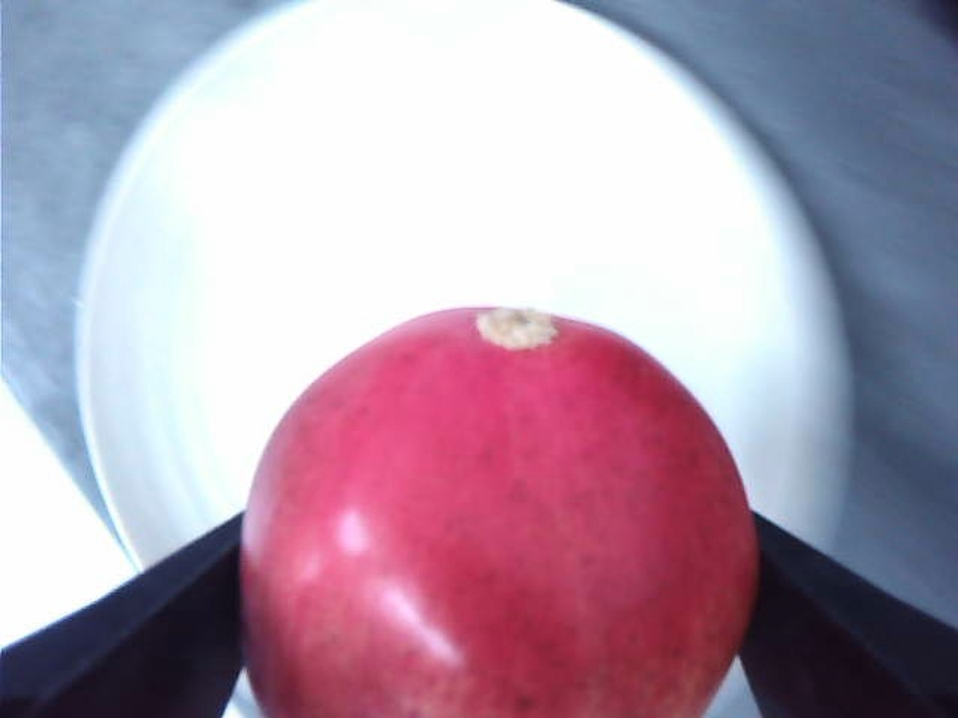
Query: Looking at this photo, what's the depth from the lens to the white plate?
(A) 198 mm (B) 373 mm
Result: A
